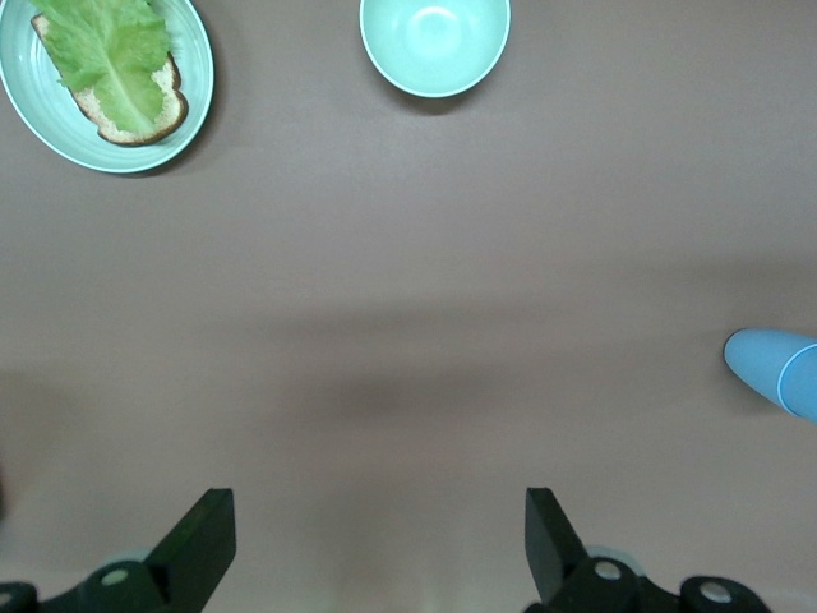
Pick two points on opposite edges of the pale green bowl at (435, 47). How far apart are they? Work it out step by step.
Physical span ≈ 12.6 cm
Edges: (367, 48), (503, 48)
Span in pixels = 503 - 367 = 136 px
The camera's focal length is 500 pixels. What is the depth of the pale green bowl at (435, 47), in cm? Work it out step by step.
Depth = focal length × physical span / span in pixels = 500 × 12.6 / 136 = 46.3 cm
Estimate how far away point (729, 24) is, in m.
0.492
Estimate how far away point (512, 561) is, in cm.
62.8
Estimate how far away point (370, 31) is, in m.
0.455
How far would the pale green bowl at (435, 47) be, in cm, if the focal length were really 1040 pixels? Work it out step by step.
Depth = focal length × physical span / span in pixels = 1040 × 12.6 / 136 = 96.4 cm
